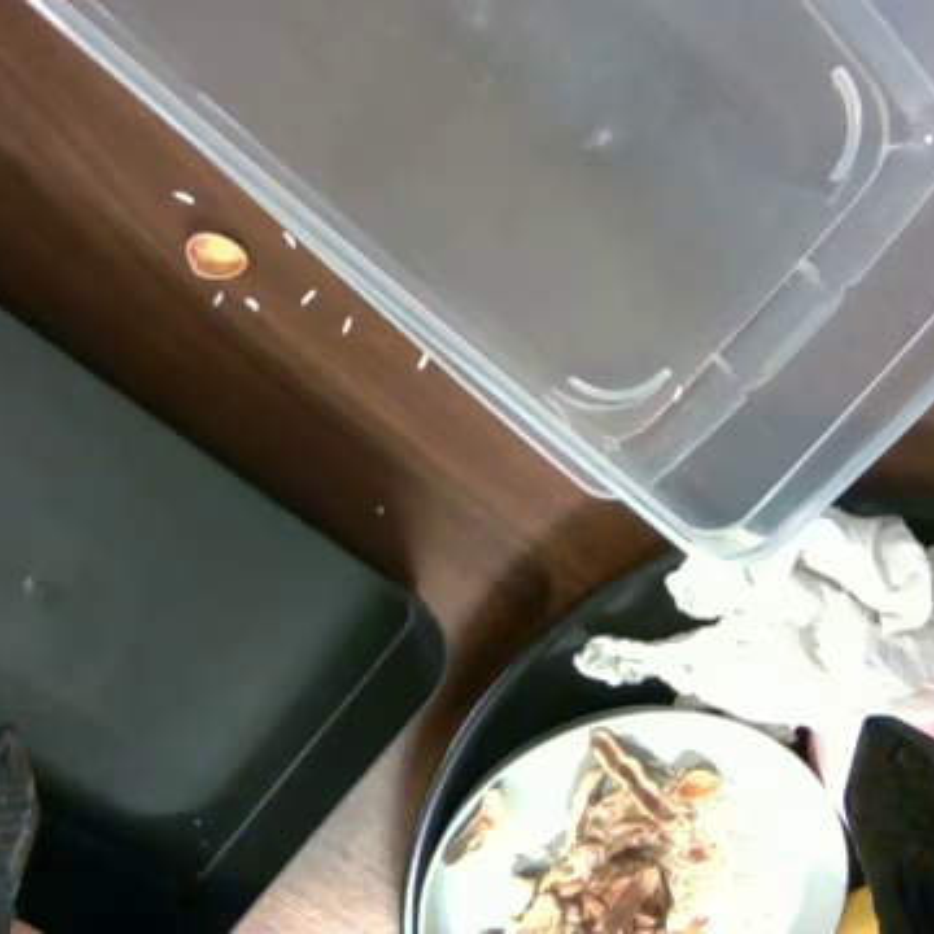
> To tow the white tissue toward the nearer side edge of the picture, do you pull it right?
Yes.
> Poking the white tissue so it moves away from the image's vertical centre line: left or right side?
Left.
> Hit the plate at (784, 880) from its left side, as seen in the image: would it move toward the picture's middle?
No.
